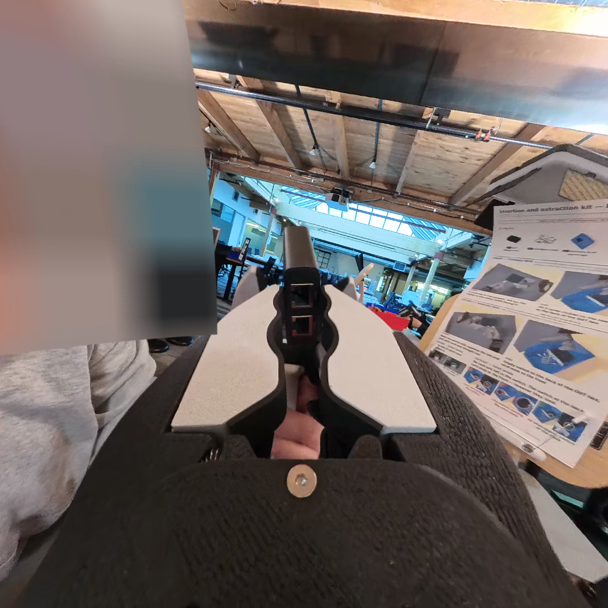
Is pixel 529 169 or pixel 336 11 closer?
pixel 529 169

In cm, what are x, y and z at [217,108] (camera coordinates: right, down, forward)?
(-144.8, -326.3, 425.0)

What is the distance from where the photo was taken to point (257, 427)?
0.07 meters

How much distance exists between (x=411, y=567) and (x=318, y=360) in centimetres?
16.0

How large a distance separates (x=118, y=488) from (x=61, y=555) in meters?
0.01

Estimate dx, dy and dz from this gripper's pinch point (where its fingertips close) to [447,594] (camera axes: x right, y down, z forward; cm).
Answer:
(2.2, 5.1, -10.7)

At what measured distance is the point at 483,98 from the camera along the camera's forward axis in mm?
1870

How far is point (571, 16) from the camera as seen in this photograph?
1537 millimetres

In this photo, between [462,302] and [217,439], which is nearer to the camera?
[217,439]

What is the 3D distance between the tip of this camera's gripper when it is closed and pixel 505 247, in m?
0.62

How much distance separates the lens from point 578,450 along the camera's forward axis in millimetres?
352

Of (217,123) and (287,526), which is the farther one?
(217,123)

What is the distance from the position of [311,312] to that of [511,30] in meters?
2.73

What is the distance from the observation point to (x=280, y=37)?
2097mm

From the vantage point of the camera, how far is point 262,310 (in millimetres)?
107

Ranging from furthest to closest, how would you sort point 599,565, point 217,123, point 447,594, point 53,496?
1. point 217,123
2. point 599,565
3. point 53,496
4. point 447,594

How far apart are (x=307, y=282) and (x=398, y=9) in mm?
2652

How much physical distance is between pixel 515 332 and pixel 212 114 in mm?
5264

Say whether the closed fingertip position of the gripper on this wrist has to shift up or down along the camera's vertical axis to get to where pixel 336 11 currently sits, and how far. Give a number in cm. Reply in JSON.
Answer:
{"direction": "up", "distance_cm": 216.2}

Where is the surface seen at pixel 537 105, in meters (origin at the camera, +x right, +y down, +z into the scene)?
(1.659, -1.413, 1.814)

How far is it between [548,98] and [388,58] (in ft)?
3.79

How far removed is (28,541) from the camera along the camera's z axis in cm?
24.5

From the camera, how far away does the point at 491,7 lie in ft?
5.31

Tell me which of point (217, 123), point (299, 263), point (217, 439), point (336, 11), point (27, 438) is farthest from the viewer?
point (217, 123)

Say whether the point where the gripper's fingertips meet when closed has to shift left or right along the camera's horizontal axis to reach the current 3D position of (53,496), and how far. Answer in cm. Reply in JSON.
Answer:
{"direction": "left", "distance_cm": 21.8}

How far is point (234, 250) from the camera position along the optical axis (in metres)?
3.46

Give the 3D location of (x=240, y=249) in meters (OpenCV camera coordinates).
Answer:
(-0.875, -0.753, 3.497)
